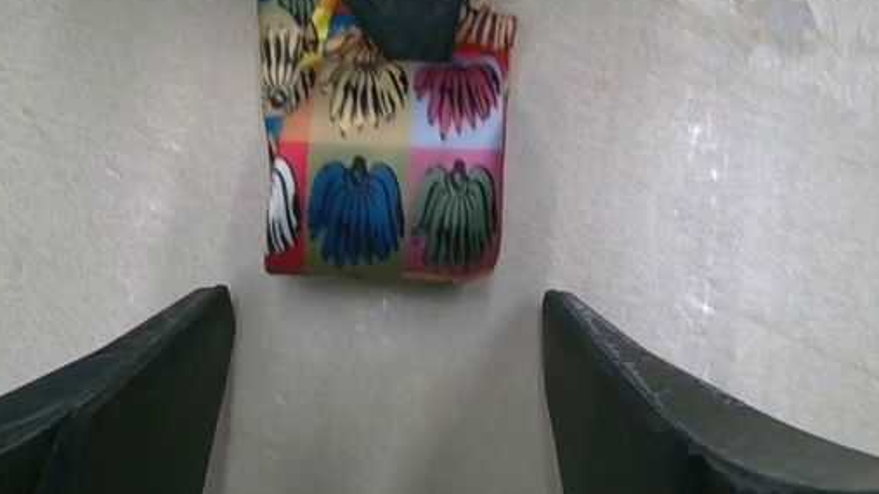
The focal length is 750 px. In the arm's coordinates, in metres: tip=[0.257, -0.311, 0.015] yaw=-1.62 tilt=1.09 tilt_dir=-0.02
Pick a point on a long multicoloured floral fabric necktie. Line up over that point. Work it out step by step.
Long multicoloured floral fabric necktie: pixel (387, 129)
Going straight down, the gripper lands at: (386, 312)
Offset right in the image ≈ 0.003 m
Offset up in the image ≈ 0.030 m
Image right, in the arm's axes = (cos(yaw), sin(yaw)) = (cos(-1.62), sin(-1.62)) = (-0.049, -0.999)
Image up, in the arm's axes = (-sin(yaw), cos(yaw)) = (0.999, -0.049)
Move = offset right × image right + offset up × image up = 0.003 × (-0.049, -0.999) + 0.030 × (0.999, -0.049) = (0.030, -0.004) m
Goal = tip + move = (0.257, -0.311) + (0.030, -0.004) = (0.287, -0.315) m
Distance to move = √(0.030² + (-0.004)²) = 0.030 m
Lined up before the move (within 0.02 m)? 0.030 ≥ 0.02, so no
